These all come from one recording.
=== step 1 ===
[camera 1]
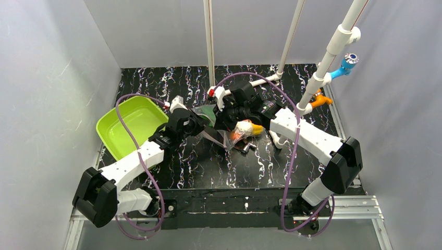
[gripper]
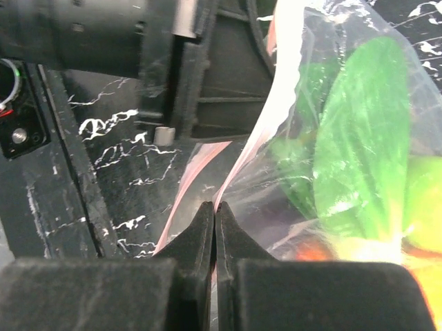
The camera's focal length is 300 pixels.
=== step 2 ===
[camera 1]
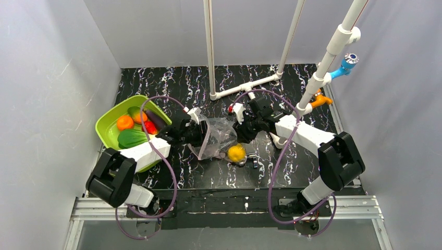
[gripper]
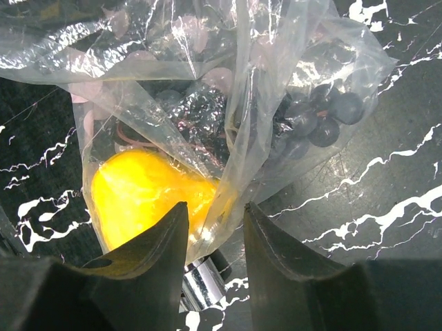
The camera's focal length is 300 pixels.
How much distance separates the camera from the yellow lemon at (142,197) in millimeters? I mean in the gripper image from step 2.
166 millimetres

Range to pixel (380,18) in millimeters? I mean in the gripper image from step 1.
330 millimetres

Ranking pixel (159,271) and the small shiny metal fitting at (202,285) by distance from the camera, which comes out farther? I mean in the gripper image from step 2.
the small shiny metal fitting at (202,285)

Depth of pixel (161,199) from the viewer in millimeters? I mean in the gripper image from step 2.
167 millimetres

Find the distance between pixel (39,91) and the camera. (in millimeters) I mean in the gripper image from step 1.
400 millimetres

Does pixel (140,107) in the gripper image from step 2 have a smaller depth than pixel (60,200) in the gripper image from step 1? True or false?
true

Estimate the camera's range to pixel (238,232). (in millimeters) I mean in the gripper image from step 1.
101 millimetres

